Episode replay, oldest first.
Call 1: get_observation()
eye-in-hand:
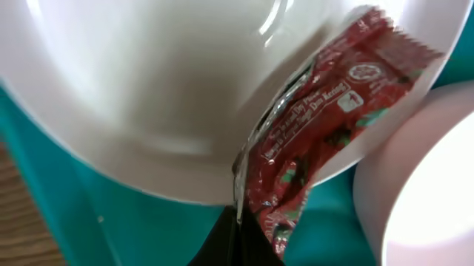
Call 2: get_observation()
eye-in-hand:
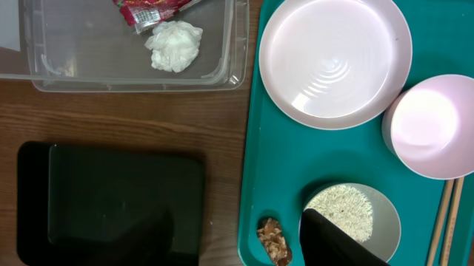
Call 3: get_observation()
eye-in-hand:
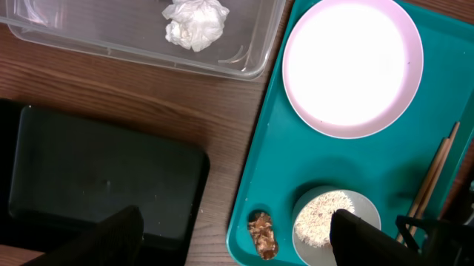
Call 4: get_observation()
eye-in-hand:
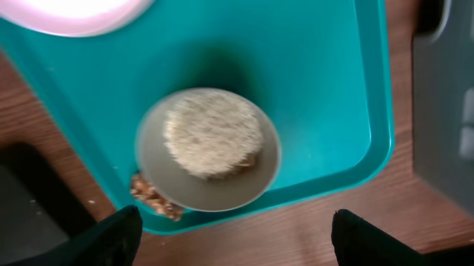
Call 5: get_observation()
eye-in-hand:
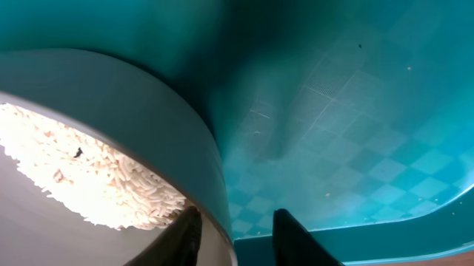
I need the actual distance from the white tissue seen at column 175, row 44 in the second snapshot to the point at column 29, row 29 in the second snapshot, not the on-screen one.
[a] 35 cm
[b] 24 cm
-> b
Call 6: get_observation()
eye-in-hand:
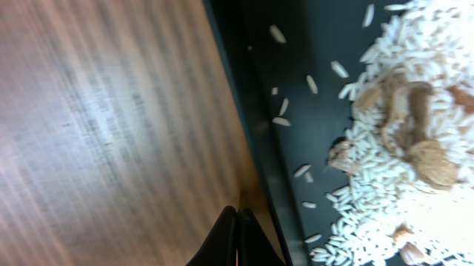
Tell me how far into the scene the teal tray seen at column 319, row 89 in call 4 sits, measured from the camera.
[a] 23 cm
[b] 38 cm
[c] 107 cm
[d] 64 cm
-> a
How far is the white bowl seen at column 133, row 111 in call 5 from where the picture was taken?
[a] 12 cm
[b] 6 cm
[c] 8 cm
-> b
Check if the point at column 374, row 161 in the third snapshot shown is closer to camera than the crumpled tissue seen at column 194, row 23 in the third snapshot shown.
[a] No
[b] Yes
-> a
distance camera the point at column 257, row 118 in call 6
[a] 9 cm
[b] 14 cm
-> a
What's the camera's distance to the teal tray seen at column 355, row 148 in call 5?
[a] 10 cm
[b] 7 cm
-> a
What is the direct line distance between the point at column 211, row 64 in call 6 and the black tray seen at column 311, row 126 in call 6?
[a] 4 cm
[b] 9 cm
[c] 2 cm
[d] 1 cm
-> a
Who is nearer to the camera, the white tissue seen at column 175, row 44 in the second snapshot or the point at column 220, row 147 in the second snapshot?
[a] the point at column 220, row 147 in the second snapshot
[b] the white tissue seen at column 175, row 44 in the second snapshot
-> b
